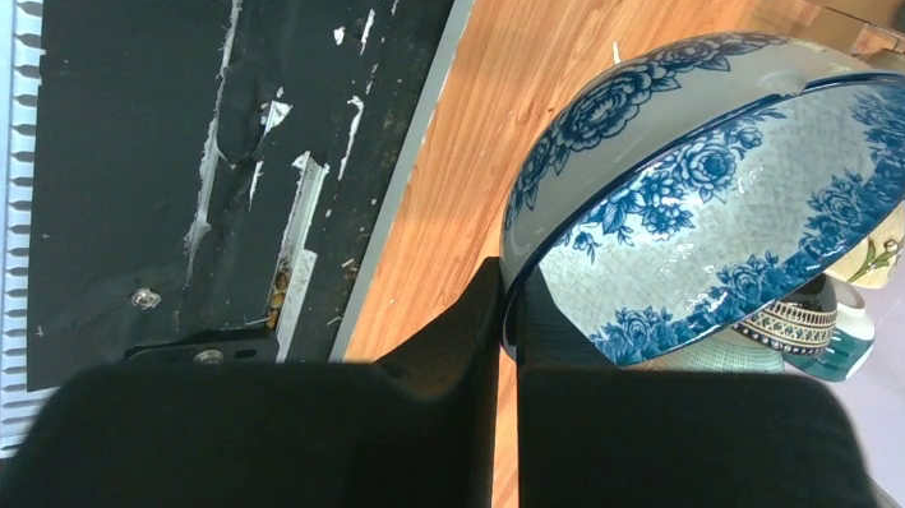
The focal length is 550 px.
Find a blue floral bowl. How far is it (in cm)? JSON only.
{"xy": [729, 157], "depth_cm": 17.9}
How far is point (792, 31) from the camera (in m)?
0.404
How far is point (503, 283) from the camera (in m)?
0.121
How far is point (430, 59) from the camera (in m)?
0.264
